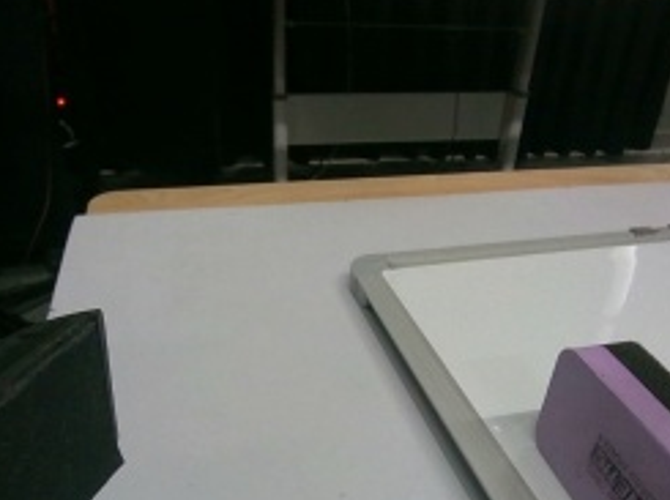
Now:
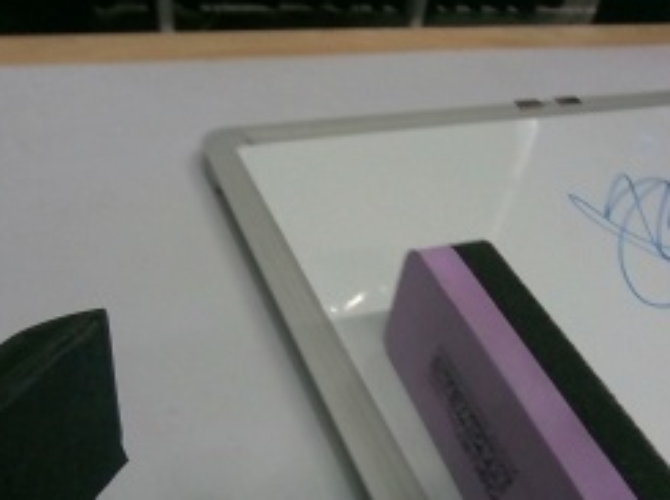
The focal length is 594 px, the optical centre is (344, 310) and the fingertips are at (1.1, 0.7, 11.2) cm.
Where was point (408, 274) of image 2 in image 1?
[562, 371]
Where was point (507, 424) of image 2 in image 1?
out of view
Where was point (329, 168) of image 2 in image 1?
[464, 287]
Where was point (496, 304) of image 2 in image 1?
[653, 394]
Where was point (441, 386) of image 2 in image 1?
[602, 474]
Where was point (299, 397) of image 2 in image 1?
[456, 488]
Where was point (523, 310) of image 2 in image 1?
out of view
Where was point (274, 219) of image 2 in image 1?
[421, 331]
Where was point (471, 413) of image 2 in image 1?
[638, 498]
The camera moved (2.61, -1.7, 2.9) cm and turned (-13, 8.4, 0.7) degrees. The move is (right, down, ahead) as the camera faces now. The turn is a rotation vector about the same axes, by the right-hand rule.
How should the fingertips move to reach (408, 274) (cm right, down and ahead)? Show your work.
Match in image 1: (562, 371)
Lens distortion: small
Corrected for the turn = (562, 371) rotated by (13, -8.4, -0.7) degrees = (468, 234)
Shift in x = 468 − 408 = 60 px
Pixels from centre = 468 − 344 = 124 px
Depth = (focal length × move right − pixels from centre × move ahead) / shift = (594 × 2.61 − 124 × 2.9) / 60 = (1550.34 − 359.6) / 60 = 1190.74 / 60 = 19.8 cm
Right of the camera = (x − centre x) × depth / focal length = (408 − 344) × 19.8 / 594 = 2.1 cm
Down from the camera = (y − centre y) × depth / focal length = (274 − 310) × 19.8 / 594 = -1.2 cm
From the fingertips = (right, down, depth) − fingertips = (2.1, -1.2, 19.8) − (1.1, 0.7, 11.2) = (1.0, -1.9, 8.6) cm
Is that point where the fingertips would close? no
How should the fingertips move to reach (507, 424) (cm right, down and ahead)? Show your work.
Match in image 1: out of view, so can't triangulate
Estimated depth ≈ 15.9 cm
Right of the camera = (x − centre x) × depth / focal length = (507 − 344) × 15.9 / 594 = 4.4 cm
Down from the camera = (y − centre y) × depth / focal length = (424 − 310) × 15.9 / 594 = 3.1 cm
From the fingertips = (right, down, depth) − fingertips = (4.4, 3.1, 15.9) − (1.1, 0.7, 11.2) = (3.3, 2.4, 4.7) cm
Is that point where the fingertips would close? no
